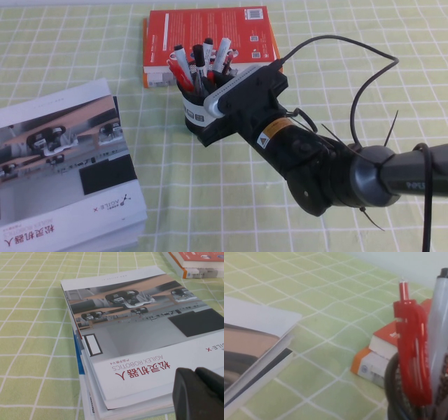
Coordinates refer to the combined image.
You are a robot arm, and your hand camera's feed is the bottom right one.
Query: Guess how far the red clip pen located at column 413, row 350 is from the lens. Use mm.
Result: I'd estimate 159 mm.
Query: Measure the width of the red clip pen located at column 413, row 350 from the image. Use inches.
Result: 0.5 in wide.
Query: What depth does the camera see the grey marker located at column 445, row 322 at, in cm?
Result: It's roughly 17.3 cm from the lens.
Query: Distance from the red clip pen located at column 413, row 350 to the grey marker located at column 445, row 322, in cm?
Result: Close to 2.6 cm.
